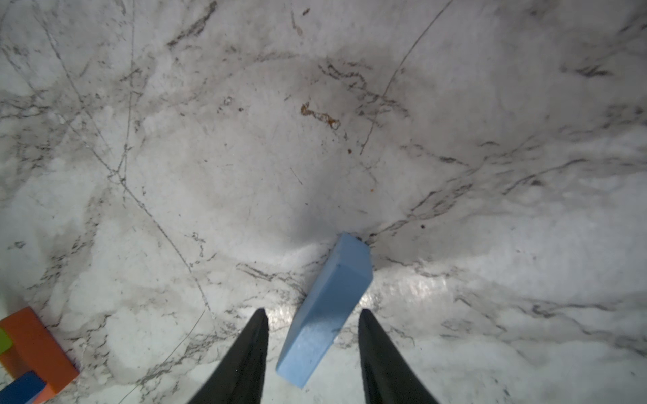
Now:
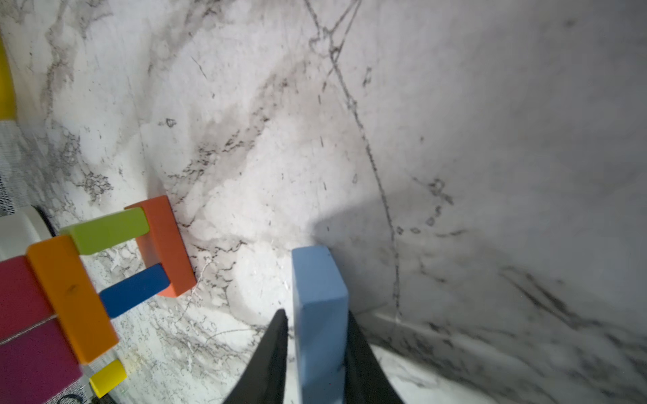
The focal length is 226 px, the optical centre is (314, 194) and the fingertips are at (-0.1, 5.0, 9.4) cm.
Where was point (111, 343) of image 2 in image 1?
out of view
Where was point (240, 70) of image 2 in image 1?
[69, 198]
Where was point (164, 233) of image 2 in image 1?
[32, 341]
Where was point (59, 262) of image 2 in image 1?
out of view
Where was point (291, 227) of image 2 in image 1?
[136, 288]
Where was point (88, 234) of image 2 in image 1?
out of view
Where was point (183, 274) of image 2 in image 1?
[61, 371]
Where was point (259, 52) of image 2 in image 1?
[79, 186]
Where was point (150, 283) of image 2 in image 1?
[22, 394]
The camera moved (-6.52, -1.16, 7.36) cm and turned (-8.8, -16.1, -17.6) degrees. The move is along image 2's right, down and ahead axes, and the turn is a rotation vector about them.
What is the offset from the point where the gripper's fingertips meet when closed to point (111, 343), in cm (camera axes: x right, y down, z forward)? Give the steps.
In image 1: out of view, so can't triangulate
Depth by eye ≈ 11.2 cm
Right of the camera ≈ -10.0 cm
Down from the camera ≈ 7.0 cm
Offset = (right, down, depth) - fingertips = (-10.0, 7.0, 11.2) - (-0.1, 5.0, 9.4) = (-9.9, 2.0, 1.8) cm
Between the fingers? no
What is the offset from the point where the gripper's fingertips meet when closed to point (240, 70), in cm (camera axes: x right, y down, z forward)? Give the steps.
In image 1: (69, 198)
Lens distortion: small
With the camera's turn undone = (69, 198) rotated by (8.8, 16.1, 17.6) degrees = (184, 114)
Disparity in x = 184 - 240 = -56 px
Pixels from centre = 184 - 314 = -130 px
Depth = (focal length * move right - pixels from centre * move ahead) / disparity = (226 * (-6.52) - (-130) * 7.36) / (-56) = (-1473.52 - (-956.8)) / (-56) = -516.72 / (-56) = 9.2 cm
Right of the camera ≈ -3.0 cm
Down from the camera ≈ -4.7 cm
Offset = (right, down, depth) - fingertips = (-3.0, -4.7, 9.2) - (-0.1, 5.0, 9.4) = (-2.9, -9.7, -0.2) cm
Between the fingers? no
